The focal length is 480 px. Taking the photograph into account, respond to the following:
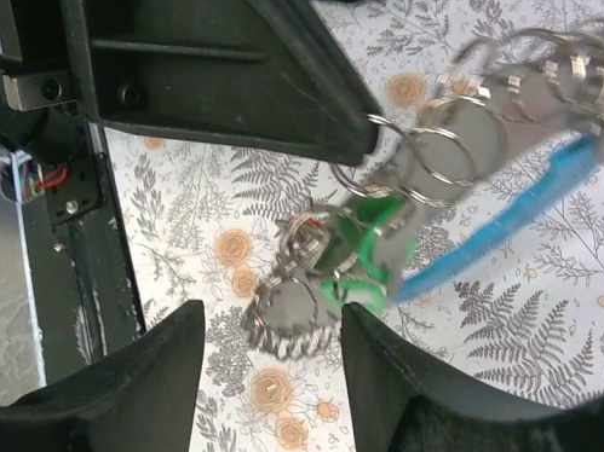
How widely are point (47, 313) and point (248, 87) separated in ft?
1.590

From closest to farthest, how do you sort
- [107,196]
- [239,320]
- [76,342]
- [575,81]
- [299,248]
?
[575,81], [299,248], [239,320], [76,342], [107,196]

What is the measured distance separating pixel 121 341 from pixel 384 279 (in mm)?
410

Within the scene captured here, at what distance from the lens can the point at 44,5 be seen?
0.420 feet

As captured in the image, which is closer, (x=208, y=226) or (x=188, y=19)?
(x=188, y=19)

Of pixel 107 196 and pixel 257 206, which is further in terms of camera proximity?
pixel 107 196

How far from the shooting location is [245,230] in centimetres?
48.8

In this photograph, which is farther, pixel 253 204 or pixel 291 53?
pixel 253 204

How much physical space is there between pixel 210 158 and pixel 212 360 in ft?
0.721

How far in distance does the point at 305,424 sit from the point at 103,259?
11.19 inches

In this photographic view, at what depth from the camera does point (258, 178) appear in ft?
1.655

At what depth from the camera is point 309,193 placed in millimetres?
485

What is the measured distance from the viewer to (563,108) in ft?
0.384

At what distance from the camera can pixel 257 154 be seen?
51.4cm

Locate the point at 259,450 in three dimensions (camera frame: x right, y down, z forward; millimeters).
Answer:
(-38, 203, 414)

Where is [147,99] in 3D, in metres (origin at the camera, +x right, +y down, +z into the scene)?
(-0.047, -0.038, 0.143)

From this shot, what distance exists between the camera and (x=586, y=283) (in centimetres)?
40.1

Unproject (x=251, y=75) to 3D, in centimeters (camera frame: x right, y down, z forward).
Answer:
(-1.3, -3.9, 12.5)

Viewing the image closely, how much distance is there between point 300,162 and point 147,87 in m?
0.361

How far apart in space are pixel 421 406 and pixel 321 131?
0.073 meters

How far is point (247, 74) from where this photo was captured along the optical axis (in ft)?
0.410

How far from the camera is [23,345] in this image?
50.2 cm

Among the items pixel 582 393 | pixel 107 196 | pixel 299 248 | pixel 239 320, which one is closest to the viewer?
pixel 299 248
